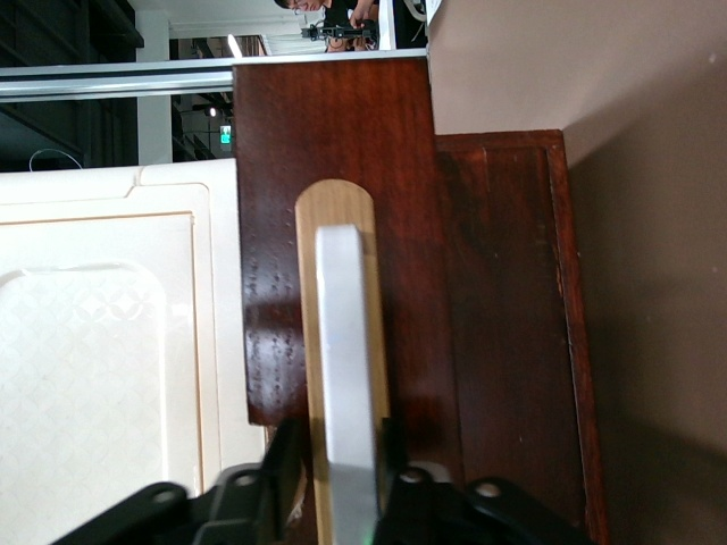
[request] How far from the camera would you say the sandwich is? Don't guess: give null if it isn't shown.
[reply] null
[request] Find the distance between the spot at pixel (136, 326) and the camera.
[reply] Approximately 27.9 cm
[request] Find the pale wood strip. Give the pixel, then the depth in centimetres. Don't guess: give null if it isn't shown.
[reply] (336, 200), 16.2 cm
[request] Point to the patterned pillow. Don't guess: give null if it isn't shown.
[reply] null
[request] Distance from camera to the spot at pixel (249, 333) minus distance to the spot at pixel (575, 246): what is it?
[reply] Approximately -10.8 cm
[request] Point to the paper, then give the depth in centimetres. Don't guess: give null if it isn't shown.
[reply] null
